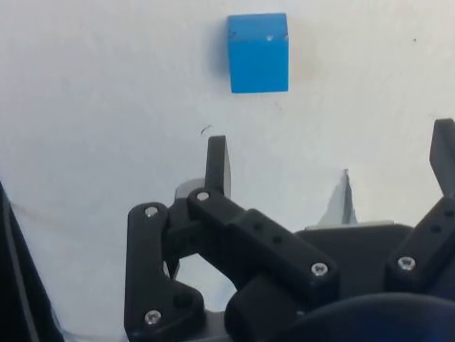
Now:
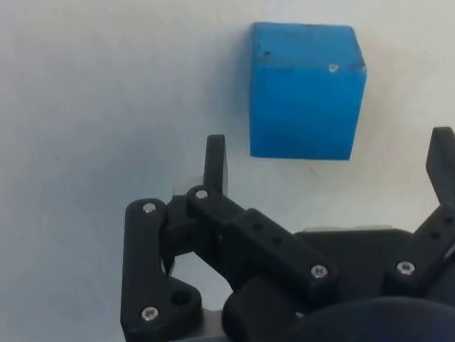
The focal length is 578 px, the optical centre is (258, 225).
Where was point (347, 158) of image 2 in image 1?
[286, 89]
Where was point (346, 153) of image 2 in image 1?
[286, 86]
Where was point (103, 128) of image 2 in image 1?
[148, 87]
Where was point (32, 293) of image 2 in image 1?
[111, 202]
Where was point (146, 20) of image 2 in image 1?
[168, 20]
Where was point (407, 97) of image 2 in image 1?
[327, 52]
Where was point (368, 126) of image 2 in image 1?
[307, 72]
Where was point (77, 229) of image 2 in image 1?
[137, 155]
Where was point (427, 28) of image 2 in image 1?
[330, 9]
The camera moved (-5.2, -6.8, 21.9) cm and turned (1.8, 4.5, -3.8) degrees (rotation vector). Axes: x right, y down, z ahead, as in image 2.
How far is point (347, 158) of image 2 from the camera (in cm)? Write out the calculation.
Same point in image 1: (286, 89)
Lens distortion: small
With the camera's turn undone = (286, 89) rotated by (-1.8, -4.5, 3.8) degrees = (249, 109)
Parallax in x = 249 - 347 = -98 px
Pixels from centre = 249 - 258 = -9 px
Depth = (focal length × move right - pixels from centre × move ahead) / parallax = (578 × (-5.2) - (-9) × 21.9) / (-98) = (-3005.6 - (-197.1)) / (-98) = -2808.5 / (-98) = 28.7 cm
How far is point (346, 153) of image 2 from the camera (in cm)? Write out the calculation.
Same point in image 1: (286, 86)
Lens distortion: small
With the camera's turn undone = (286, 86) rotated by (-1.8, -4.5, 3.8) degrees = (249, 106)
Parallax in x = 249 - 346 = -97 px
Pixels from centre = 249 - 258 = -9 px
Depth = (focal length × move right - pixels from centre × move ahead) / parallax = (578 × (-5.2) - (-9) × 21.9) / (-97) = (-3005.6 - (-197.1)) / (-97) = -2808.5 / (-97) = 29.0 cm
